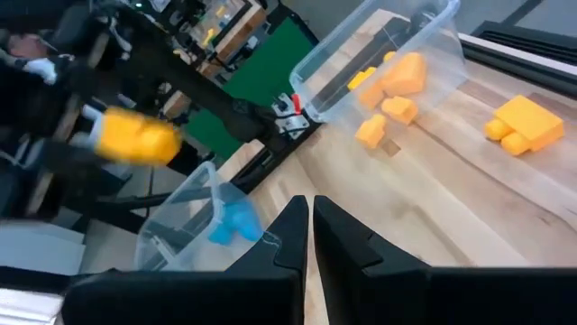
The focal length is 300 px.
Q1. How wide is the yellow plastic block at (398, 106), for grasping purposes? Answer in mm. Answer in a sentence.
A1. The real width of the yellow plastic block at (398, 106) is roughly 38 mm.

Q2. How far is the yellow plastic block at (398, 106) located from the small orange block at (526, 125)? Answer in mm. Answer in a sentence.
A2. A straight line from the yellow plastic block at (398, 106) to the small orange block at (526, 125) would be 174 mm long.

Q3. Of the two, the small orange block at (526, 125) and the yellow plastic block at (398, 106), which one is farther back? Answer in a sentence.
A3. As for the small orange block at (526, 125) and the yellow plastic block at (398, 106), the farther away is the yellow plastic block.

